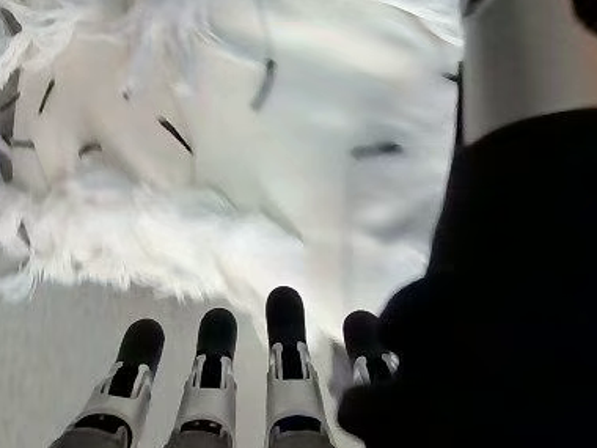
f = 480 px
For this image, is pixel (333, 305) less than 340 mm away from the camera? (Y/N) Y.
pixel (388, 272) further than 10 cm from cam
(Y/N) Y.
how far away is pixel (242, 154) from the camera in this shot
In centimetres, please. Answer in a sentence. The depth of pixel (242, 154) is 23.0 cm.
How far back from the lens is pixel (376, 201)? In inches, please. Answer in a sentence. Seen from the camera, pixel (376, 201) lies at a depth of 8.7 in.
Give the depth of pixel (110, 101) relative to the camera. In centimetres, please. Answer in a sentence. The distance from the camera to pixel (110, 101) is 26.3 cm.
